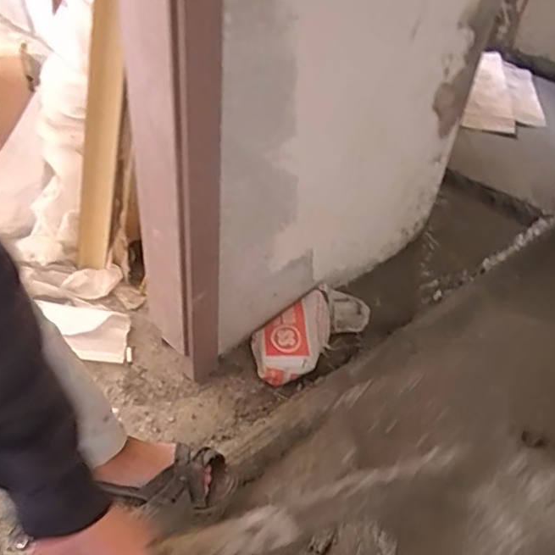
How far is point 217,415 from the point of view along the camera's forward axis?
1.022 meters

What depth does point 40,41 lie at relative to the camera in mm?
2361

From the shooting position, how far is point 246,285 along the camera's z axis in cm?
108.6

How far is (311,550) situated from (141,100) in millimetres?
688

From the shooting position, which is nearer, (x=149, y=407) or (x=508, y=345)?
(x=149, y=407)

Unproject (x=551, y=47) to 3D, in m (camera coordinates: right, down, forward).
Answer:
(1.183, -0.978, 2.524)

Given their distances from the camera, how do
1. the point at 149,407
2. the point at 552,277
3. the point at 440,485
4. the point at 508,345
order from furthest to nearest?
1. the point at 552,277
2. the point at 508,345
3. the point at 149,407
4. the point at 440,485

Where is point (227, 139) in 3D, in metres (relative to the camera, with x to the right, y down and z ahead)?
(-0.072, -0.199, 0.859)

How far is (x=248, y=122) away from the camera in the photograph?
2.829 ft

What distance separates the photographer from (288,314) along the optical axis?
1.158 meters

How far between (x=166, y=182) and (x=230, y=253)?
7.43 inches

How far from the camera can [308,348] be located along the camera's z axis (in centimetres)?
111.4

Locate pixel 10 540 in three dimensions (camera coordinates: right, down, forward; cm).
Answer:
(-39.1, 38.6, 80.2)

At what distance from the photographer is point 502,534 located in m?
0.550

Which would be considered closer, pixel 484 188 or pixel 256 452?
pixel 256 452

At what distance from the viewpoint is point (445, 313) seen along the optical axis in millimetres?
1233

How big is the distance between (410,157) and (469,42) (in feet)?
0.779

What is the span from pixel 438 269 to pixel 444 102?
1.293ft

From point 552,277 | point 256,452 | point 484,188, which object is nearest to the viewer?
point 256,452

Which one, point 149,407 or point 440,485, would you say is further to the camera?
point 149,407

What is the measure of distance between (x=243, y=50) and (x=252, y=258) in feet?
1.200

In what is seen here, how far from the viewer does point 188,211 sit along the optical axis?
866 millimetres

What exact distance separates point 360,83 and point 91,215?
0.614 meters
